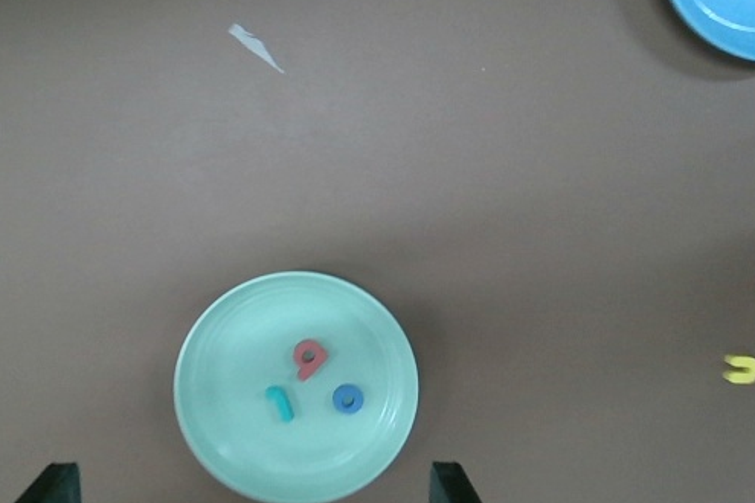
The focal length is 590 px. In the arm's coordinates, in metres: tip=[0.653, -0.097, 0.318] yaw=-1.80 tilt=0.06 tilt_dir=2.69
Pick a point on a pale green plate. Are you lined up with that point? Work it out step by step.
Pale green plate: pixel (212, 354)
Spot straight below the gripper: (287, 273)
Gap right in the picture ≈ -0.064 m
Gap up in the picture ≈ -0.069 m
Picture right, in the arm's axes = (cos(yaw), sin(yaw)) = (cos(-1.80), sin(-1.80)) = (-0.227, -0.974)
Picture up, in the arm's axes = (-sin(yaw), cos(yaw)) = (0.974, -0.227)
Move = gap right * picture right + gap up * picture up = -0.064 * (-0.227, -0.974) + (-0.069) * (0.974, -0.227) = (-0.053, 0.078) m
Goal = tip + move = (0.653, -0.097) + (-0.053, 0.078) = (0.600, -0.019) m
Distance to move = sqrt((-0.053)^2 + 0.078^2) = 0.094 m
Lined up (within 0.02 m)? 0.094 >= 0.02, so no
